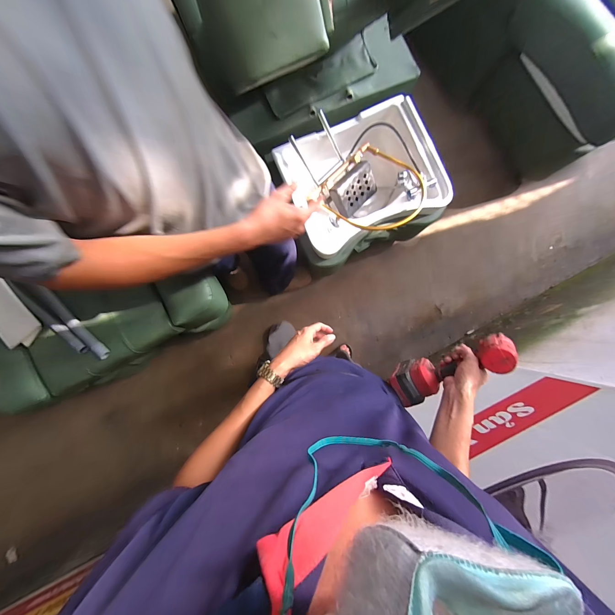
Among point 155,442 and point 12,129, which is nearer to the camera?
point 12,129

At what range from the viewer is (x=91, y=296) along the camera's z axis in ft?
2.677

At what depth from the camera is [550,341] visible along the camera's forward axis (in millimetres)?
920

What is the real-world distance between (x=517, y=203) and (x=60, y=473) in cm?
283.9

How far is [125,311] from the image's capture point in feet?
2.598

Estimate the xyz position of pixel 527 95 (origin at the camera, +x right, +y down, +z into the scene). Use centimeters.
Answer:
(100.8, -97.0, 119.5)

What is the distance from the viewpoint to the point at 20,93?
22.3cm

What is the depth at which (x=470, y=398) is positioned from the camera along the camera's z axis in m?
0.487

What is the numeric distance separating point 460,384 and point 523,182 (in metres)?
1.517

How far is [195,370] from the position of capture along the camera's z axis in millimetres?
1404

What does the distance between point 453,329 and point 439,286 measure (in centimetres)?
24.5

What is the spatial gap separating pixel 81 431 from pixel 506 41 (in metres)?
2.743

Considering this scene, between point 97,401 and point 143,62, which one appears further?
point 97,401

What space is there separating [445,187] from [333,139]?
0.507 m

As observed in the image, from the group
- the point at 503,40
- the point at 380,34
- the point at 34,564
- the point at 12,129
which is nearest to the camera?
the point at 12,129

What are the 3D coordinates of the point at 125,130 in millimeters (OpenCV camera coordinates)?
(-215, -208, 307)

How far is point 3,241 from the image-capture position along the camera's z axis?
279mm

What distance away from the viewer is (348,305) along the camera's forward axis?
1429 mm

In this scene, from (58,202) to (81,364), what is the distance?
807mm

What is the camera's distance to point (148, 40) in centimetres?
29.7

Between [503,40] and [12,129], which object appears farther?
[503,40]

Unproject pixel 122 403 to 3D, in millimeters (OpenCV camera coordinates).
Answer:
(-987, 511, 1390)

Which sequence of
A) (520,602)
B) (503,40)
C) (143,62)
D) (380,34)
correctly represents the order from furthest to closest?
(503,40)
(380,34)
(143,62)
(520,602)
